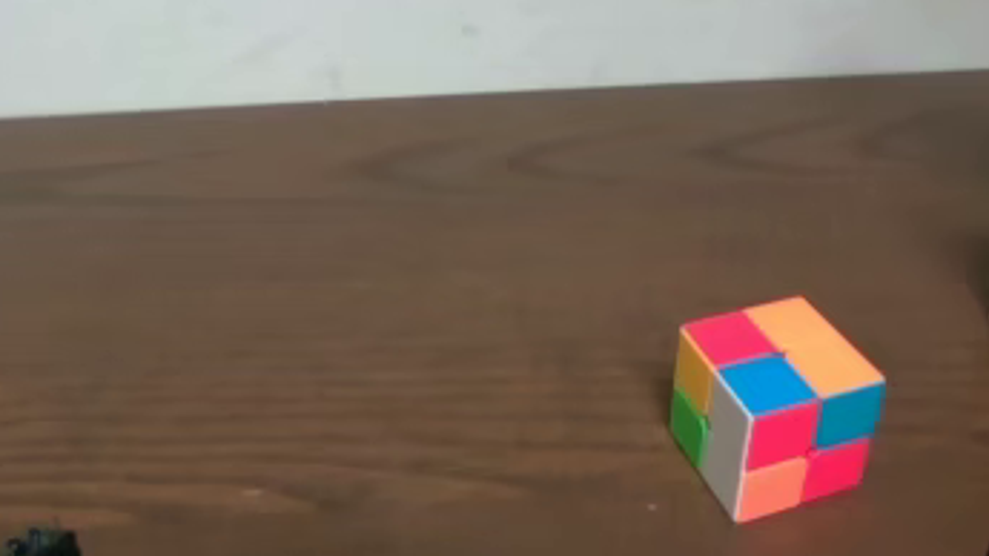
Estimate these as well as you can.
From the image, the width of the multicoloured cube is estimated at 3 in.
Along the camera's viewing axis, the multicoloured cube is 11 in out.
